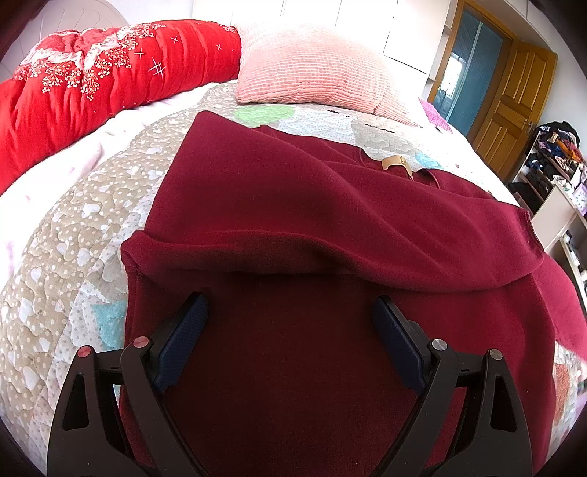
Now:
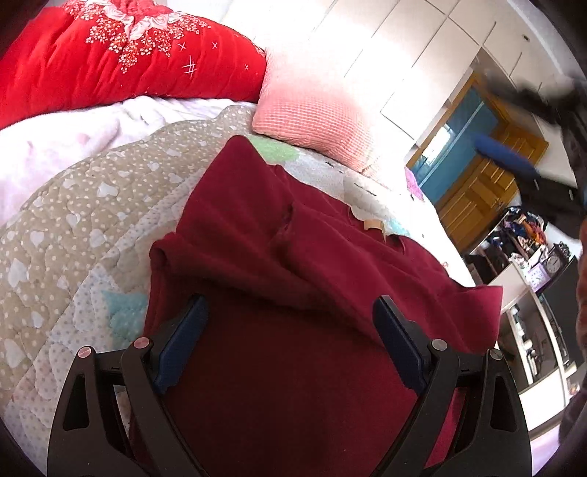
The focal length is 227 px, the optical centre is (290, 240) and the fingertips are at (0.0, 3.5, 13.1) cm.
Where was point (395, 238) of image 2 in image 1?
[424, 172]
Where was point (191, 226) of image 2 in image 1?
[159, 219]
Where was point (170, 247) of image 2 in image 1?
[136, 247]
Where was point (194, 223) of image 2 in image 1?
[163, 214]
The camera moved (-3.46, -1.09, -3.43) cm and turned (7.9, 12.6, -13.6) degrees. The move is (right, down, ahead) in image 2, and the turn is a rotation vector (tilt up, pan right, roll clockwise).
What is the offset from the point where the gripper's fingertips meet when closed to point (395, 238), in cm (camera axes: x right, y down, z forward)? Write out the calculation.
Same point in image 1: (424, 172)
Lens distortion: too large to triangulate
Estimated depth ~ 30.5 cm
Right of the camera ~ 15.2 cm
Down from the camera ~ -0.3 cm
Offset = (right, down, depth) - fingertips = (15.2, -0.3, 30.5) - (0.0, 3.5, 13.1) = (15.2, -3.8, 17.4) cm
Would closing now pinch that exact spot? no
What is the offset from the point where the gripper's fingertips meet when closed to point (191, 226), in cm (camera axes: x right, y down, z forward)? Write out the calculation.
Same point in image 1: (159, 219)
Lens distortion: too large to triangulate
Estimated depth ~ 13.1 cm
Right of the camera ~ -6.1 cm
Down from the camera ~ -0.9 cm
Offset = (right, down, depth) - fingertips = (-6.1, -0.9, 13.1) - (0.0, 3.5, 13.1) = (-6.1, -4.4, 0.0) cm
Would closing now pinch that exact spot? no
